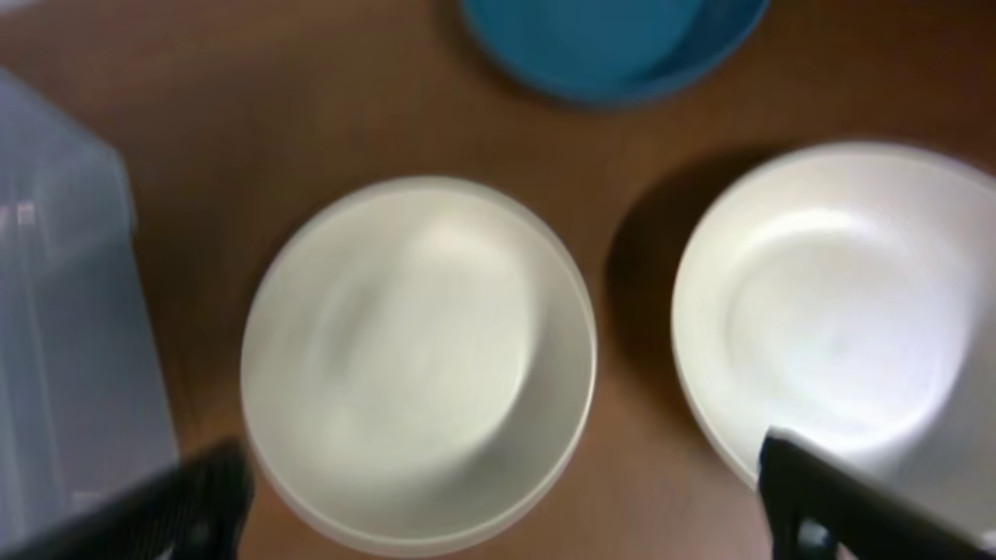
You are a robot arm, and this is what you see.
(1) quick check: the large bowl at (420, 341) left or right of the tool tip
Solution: Left.
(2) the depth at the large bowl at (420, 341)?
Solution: Approximately 0.326 m.
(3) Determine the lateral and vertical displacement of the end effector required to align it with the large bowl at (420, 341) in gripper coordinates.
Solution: 0.048 m to the left; 0.101 m down.
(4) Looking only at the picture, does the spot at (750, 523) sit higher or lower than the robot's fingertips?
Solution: Lower.
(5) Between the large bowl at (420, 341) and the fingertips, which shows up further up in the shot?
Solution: The large bowl at (420, 341).
